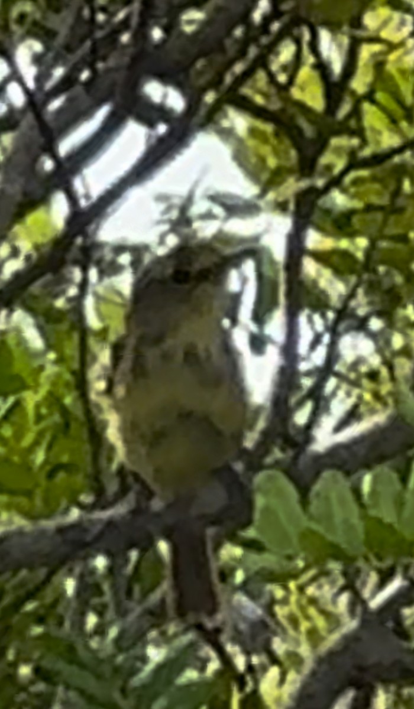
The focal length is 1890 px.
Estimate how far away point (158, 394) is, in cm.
61.7
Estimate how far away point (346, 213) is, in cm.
63.7
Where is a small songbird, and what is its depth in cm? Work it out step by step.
Location: (183, 394)
Edges: (183, 244), (183, 616)
Size in pixels = 616 − 244 = 372 px
True size ≈ 12.2 cm
Distance from the camera = focal length × true size ÷ size in pixels = 1890 × 12.2 ÷ 372 = 62.0 cm
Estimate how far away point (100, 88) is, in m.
0.63
